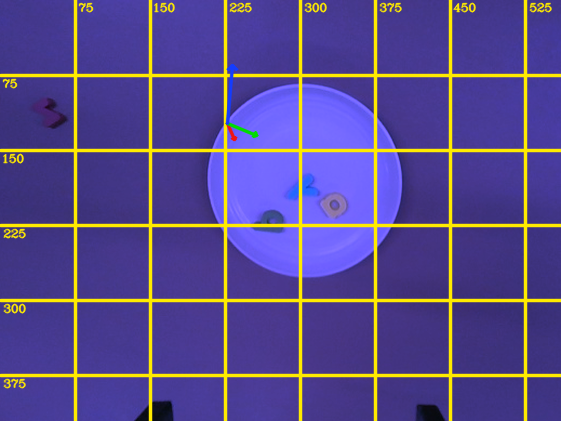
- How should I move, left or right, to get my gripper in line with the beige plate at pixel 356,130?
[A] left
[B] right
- [B] right
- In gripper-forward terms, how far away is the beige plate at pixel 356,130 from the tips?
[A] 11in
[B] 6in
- [A] 11in
